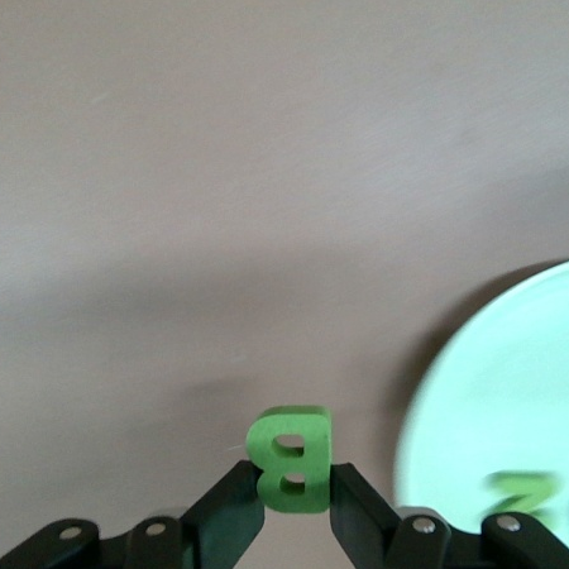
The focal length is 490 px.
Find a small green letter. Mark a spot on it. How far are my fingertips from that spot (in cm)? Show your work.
Where the fingertips would meet: at (295, 481), depth ≈ 16.4 cm
Small green letter: at (295, 481), depth ≈ 15.0 cm
Ahead = object depth − fingertip depth = 15.0 − 16.4 = -1.4 cm
Right of the fingertips ≈ 0.1 cm
Down from the fingertips ≈ -0.5 cm
Distance = √(ahead² + right² + down²) = √((-1.4)² + 0.1² + (-0.5)²) = 1.5 cm
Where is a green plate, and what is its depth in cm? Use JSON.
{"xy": [525, 395], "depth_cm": 23.7}
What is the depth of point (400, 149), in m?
0.223
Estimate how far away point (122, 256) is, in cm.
22.6
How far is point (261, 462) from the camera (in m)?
0.142
